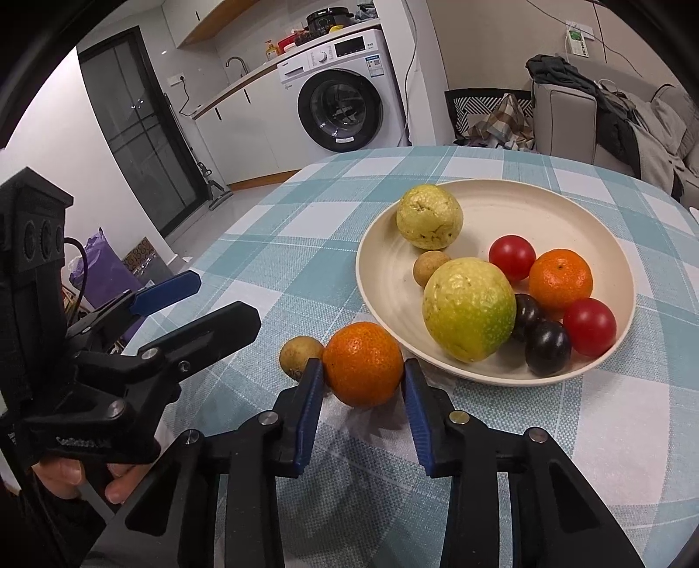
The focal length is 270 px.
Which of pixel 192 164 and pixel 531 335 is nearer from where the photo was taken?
pixel 531 335

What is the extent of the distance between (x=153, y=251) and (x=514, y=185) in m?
1.593

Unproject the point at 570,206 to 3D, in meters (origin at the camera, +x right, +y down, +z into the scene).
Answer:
(0.175, -0.080, 0.162)

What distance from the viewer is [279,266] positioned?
0.813 feet

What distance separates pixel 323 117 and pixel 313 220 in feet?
4.213

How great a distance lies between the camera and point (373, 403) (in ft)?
0.367

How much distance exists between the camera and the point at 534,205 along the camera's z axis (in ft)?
0.626

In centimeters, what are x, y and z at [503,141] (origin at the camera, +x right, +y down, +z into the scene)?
(77.8, -87.9, 112.0)

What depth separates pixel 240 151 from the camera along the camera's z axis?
1.652 metres

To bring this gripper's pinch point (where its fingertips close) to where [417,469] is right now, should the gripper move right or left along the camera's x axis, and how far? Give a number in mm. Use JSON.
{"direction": "right", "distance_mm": 26}

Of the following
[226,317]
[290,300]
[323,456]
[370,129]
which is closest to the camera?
[226,317]

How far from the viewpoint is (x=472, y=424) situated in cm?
7.1

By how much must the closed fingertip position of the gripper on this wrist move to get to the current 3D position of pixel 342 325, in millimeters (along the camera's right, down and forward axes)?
(-14, -21, 50)

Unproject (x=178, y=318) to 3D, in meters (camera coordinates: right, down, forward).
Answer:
(-0.202, 0.018, 0.245)

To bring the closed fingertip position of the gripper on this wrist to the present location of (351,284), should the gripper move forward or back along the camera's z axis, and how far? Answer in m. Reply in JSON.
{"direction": "forward", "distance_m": 0.074}

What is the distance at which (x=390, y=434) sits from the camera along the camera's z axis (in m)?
0.123

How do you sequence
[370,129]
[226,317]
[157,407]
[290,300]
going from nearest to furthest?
[157,407] < [226,317] < [290,300] < [370,129]

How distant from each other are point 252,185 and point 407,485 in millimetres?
2276

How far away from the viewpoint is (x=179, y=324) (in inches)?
9.30

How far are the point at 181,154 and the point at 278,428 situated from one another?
2.454m

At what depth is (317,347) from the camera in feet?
0.475

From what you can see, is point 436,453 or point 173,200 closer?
point 436,453

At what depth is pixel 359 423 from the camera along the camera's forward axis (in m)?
0.131

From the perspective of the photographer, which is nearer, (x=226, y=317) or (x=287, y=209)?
(x=226, y=317)

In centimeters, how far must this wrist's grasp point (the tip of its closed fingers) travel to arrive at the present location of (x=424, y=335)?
4.5

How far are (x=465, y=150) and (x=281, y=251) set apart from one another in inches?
12.26

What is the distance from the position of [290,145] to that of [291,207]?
4.771 feet
